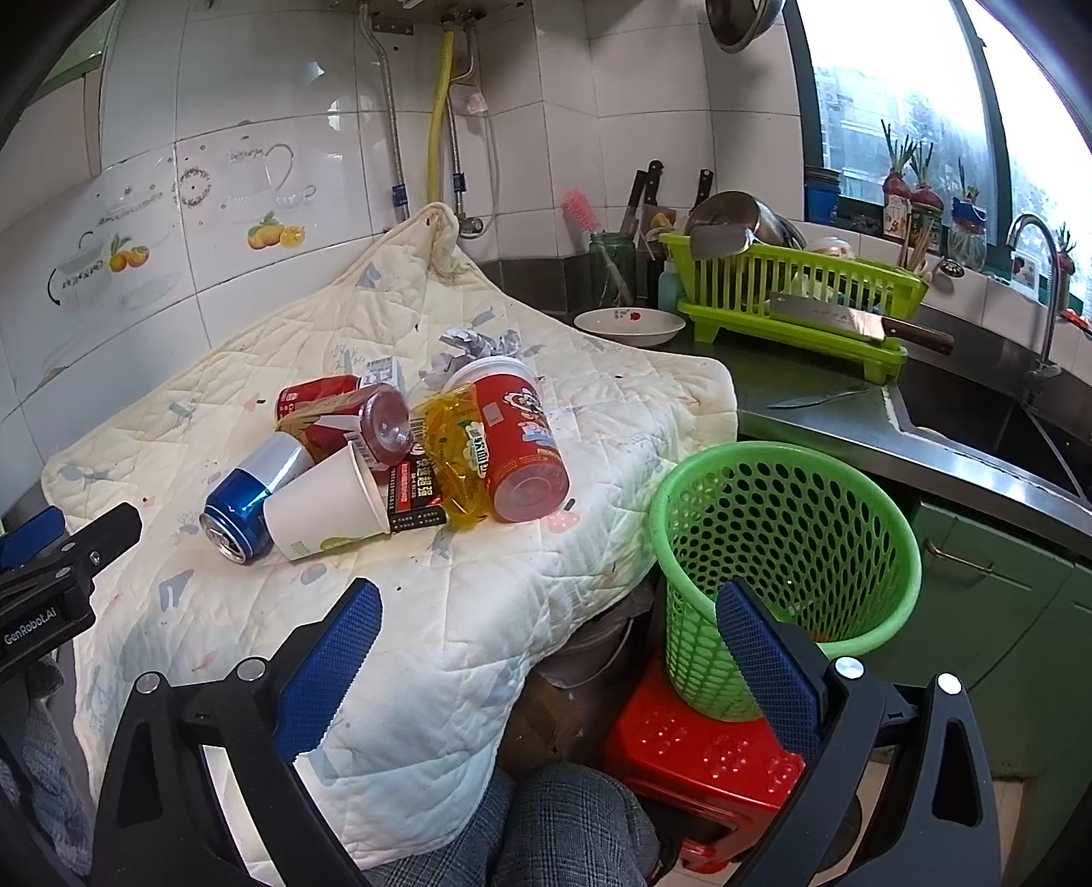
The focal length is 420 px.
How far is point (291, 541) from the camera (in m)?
0.259
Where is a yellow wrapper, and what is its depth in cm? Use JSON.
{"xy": [458, 463], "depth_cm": 28.2}
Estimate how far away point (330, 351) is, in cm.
53.6
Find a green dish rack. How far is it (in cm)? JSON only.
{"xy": [745, 320], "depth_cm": 56.5}
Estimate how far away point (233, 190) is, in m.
0.383
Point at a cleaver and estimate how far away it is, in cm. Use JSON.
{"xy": [852, 320], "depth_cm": 45.4}
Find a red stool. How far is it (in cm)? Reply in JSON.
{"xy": [703, 765], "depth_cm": 35.9}
